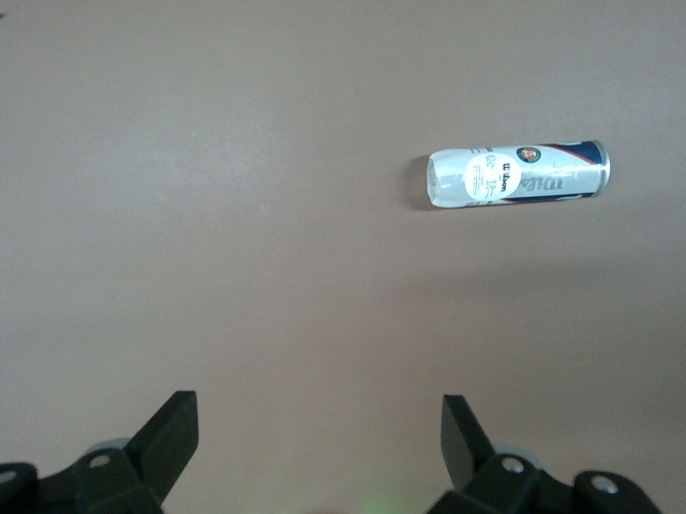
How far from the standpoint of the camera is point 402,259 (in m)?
0.596

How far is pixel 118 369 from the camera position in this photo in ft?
2.048

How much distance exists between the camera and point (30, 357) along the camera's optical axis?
0.621 metres

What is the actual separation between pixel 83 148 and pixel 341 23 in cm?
38.6

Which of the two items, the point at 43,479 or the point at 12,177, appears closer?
the point at 43,479

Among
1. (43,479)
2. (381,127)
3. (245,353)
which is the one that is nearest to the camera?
(43,479)

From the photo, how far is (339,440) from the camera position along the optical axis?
64.5 cm

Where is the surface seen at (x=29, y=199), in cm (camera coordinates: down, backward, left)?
(-8.7, -57.6, 44.4)

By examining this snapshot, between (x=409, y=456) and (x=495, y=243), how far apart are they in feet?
1.169

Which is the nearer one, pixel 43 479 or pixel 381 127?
pixel 43 479

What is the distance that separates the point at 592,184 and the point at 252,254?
46.6 centimetres

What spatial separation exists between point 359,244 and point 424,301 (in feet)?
0.418

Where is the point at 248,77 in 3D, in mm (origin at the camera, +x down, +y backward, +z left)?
(-243, -546, 130)

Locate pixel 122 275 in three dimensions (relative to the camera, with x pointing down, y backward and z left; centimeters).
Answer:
(2.0, -59.6, 32.3)

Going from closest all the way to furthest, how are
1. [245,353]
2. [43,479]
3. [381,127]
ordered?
[43,479]
[381,127]
[245,353]

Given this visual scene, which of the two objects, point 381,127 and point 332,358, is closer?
point 381,127

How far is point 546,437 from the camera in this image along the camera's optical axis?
0.641 metres

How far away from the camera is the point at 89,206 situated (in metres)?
0.578

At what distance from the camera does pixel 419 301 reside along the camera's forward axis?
1.992 ft

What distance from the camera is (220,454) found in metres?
0.650

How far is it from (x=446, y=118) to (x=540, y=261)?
246mm

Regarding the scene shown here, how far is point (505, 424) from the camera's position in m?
0.638

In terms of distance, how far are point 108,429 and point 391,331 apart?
0.469 m
